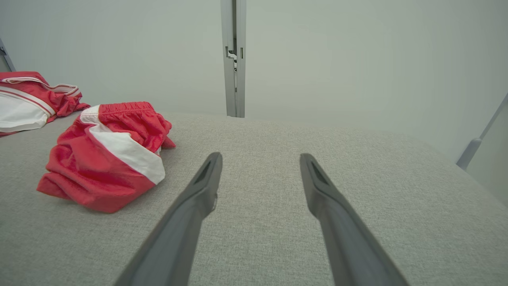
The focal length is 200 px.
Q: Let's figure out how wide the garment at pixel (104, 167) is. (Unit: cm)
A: That'd be about 13.5 centimeters.
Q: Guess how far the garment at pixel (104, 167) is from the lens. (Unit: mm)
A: Roughly 214 millimeters.
